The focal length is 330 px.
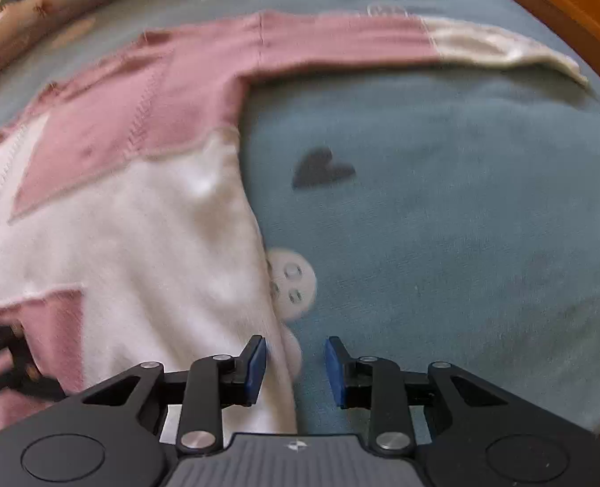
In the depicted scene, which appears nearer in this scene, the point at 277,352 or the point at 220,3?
the point at 277,352

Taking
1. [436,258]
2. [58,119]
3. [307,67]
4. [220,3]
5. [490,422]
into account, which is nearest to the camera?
[490,422]

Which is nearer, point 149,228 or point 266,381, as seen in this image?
point 266,381

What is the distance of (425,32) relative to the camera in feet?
1.012

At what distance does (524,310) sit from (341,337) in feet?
0.383

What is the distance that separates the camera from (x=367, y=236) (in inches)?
7.93

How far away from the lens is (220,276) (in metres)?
0.194

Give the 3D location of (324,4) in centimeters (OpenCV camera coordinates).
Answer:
(3.5, -33.7, 37.6)

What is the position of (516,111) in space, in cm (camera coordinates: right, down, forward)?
(20.3, -12.8, 24.6)

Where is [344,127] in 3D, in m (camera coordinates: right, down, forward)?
(0.034, -0.092, 0.248)

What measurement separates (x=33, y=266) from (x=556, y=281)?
1.337 ft

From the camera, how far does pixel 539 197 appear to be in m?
0.202

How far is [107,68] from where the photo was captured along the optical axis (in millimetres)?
364

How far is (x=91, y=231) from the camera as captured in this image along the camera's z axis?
0.744 feet

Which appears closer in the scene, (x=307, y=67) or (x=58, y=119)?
(x=307, y=67)

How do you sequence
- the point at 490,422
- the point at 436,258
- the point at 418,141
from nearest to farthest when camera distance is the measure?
the point at 490,422 → the point at 436,258 → the point at 418,141

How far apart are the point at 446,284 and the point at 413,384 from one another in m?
0.113

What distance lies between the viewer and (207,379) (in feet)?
0.269

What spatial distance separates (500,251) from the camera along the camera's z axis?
0.187 metres

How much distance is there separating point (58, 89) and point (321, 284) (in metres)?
0.516

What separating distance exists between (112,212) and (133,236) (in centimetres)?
3.8

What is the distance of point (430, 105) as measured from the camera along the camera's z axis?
0.831ft

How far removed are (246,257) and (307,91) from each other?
0.551ft
